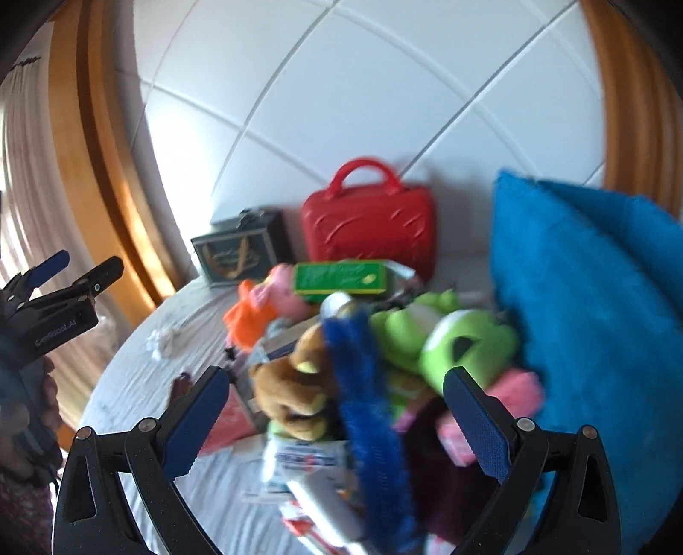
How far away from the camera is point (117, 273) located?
14.9 centimetres

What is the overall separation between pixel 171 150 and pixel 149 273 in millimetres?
457

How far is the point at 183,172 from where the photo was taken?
671mm

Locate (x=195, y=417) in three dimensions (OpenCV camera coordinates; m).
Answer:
(-0.050, 0.045, 0.076)

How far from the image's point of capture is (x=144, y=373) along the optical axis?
513mm

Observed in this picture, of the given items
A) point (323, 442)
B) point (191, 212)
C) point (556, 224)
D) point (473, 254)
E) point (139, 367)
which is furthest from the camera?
point (191, 212)

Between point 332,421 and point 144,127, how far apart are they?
0.990m

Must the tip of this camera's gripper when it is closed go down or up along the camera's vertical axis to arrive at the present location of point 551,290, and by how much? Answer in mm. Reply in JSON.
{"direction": "up", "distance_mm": 37}

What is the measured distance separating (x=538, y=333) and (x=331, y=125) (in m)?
0.607

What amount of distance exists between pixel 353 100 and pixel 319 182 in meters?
0.236

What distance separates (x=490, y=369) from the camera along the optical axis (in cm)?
24.0

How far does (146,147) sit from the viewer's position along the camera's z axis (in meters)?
0.617

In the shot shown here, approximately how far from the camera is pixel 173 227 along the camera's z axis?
0.797 metres

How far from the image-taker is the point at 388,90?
0.478 metres

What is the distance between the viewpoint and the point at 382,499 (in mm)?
206

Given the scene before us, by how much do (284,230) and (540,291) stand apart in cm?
64.9

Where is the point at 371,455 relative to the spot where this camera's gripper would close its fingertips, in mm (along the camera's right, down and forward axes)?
(36, 135, 106)

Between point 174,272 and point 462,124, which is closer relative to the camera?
point 462,124

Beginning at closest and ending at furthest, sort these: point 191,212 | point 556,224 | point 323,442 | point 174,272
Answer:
point 556,224
point 323,442
point 191,212
point 174,272

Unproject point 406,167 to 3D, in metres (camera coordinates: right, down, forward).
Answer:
(0.176, -0.310, 0.589)

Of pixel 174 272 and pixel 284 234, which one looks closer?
pixel 284 234

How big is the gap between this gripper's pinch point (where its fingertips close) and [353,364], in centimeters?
16.7

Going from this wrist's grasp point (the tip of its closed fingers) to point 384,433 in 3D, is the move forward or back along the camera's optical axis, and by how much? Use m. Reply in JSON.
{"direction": "forward", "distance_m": 0.110}

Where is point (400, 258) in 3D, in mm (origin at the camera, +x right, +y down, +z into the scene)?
(135, -69, 544)

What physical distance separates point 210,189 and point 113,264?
2.172 feet

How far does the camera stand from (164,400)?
443 millimetres
